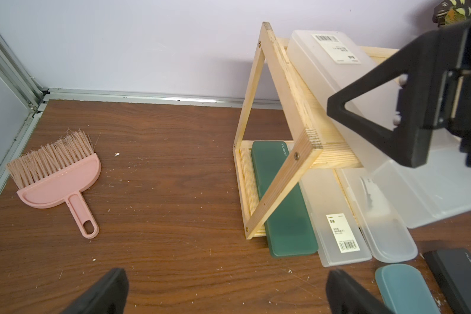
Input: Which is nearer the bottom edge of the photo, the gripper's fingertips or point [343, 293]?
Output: point [343, 293]
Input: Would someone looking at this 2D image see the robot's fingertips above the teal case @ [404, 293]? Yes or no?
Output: yes
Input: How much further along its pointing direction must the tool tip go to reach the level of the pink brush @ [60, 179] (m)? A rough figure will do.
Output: 0.22 metres
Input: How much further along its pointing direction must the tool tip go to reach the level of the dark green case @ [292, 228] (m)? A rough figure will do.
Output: 0.16 metres
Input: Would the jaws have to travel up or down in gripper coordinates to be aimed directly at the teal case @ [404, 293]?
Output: down
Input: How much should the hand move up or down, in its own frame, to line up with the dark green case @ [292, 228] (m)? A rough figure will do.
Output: 0.14 metres down
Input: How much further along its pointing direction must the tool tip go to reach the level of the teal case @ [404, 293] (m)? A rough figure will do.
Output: 0.12 metres
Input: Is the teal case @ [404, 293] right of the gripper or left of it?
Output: right
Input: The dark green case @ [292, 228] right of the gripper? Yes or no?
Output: yes
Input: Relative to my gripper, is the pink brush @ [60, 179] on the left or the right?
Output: left
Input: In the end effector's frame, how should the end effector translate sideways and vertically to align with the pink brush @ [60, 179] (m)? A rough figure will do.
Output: 0.28 metres left, then 0.10 metres down
